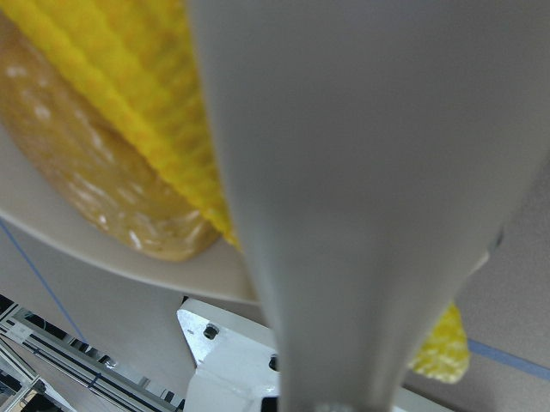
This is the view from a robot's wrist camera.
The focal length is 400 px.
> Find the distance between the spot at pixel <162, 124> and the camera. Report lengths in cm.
9.5 centimetres
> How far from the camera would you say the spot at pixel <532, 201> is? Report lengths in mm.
144 millimetres
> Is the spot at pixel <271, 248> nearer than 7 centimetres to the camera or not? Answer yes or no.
No
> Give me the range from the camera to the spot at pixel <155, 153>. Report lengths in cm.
10.1 centimetres
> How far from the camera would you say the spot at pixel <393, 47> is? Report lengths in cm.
9.0 centimetres
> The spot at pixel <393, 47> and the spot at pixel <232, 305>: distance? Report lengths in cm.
26.0 centimetres
